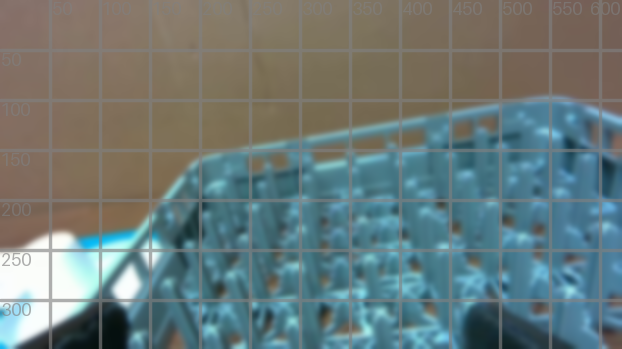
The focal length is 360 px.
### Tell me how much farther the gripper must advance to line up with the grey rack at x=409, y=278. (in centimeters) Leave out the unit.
20.1

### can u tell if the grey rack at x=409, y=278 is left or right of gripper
right

